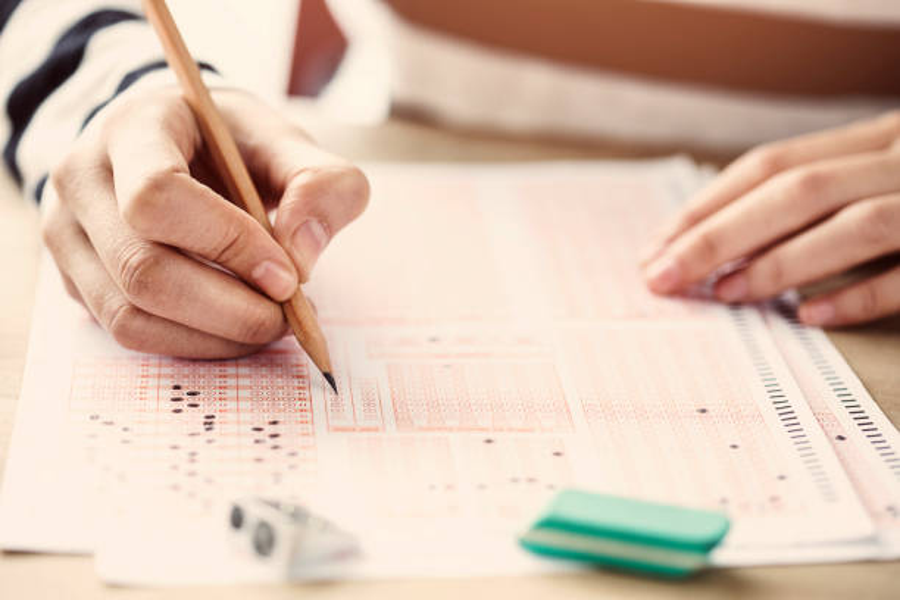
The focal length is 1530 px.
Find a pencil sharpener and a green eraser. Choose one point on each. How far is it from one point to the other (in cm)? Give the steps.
Pencil sharpener: at (286, 536), depth ≈ 32.0 cm
Green eraser: at (627, 533), depth ≈ 32.3 cm
Offset across the image ≈ 7.1 cm
Depth offset = 32.3 − 32.0 = 0.3 cm
Straight-line distance = √(offset across the image² + depth offset²) = √(7.1² + 0.3²) = 7.1 cm
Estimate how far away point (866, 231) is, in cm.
43.6
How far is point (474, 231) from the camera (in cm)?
46.7
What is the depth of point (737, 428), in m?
0.38
